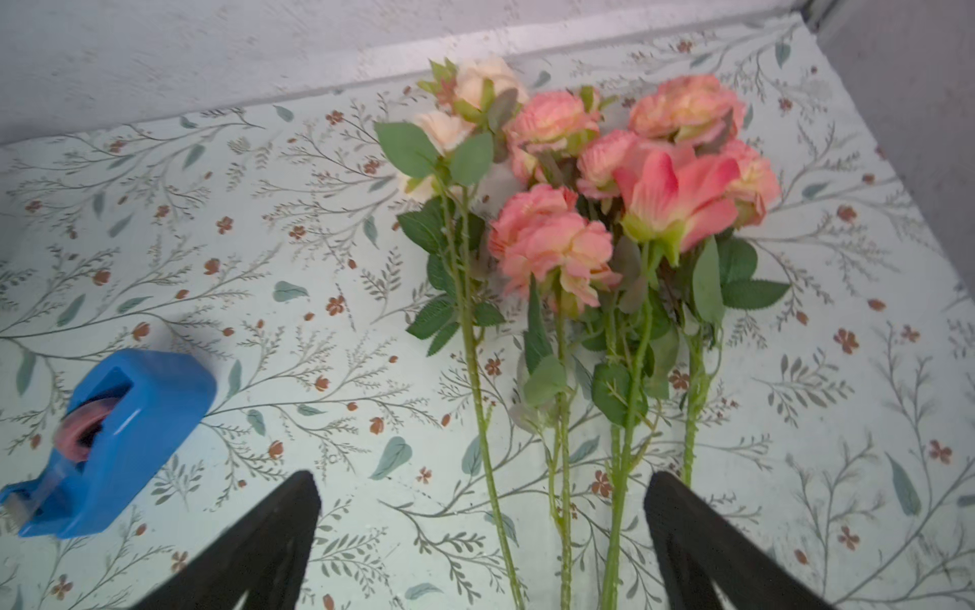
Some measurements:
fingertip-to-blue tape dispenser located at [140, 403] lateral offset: Left 23.0 cm
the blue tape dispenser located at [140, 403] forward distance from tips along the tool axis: 10.9 cm
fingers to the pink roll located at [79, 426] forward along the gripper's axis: 9.6 cm
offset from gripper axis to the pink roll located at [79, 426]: Left 26.0 cm / down 7.7 cm
